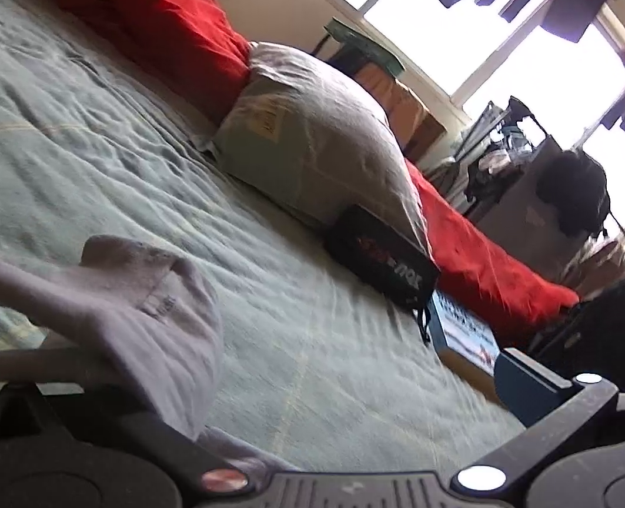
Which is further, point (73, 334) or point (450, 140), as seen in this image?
point (450, 140)

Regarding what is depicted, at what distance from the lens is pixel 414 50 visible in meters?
2.333

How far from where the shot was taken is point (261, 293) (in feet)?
1.402

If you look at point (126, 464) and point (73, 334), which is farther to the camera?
point (73, 334)

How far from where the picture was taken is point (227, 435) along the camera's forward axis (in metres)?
0.231

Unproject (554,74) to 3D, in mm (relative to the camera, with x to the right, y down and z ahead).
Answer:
(1500, -1137, 2303)

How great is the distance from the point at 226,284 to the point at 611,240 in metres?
2.283

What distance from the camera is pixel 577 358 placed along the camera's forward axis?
0.776 m

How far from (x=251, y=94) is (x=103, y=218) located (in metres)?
0.488

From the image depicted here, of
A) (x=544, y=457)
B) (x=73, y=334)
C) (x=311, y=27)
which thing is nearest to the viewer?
(x=544, y=457)

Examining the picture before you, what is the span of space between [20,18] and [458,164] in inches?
77.35

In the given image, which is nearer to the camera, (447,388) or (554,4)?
(447,388)

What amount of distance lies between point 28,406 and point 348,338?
0.423m

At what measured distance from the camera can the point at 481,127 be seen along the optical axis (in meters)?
2.119

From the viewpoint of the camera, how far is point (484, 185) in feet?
6.247

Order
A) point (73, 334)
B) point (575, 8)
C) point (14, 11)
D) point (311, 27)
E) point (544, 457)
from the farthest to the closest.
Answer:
point (311, 27), point (575, 8), point (14, 11), point (73, 334), point (544, 457)

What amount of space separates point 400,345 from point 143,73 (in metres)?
0.614

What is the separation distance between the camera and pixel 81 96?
444 mm

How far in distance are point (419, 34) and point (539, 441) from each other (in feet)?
8.678

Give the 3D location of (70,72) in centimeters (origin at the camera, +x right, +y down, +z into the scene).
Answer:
(-31.9, -23.1, 47.3)

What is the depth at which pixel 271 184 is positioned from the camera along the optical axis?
658 millimetres

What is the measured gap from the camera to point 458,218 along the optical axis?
3.746 feet

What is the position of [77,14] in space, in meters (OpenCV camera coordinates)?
(-0.463, -0.451, 0.666)
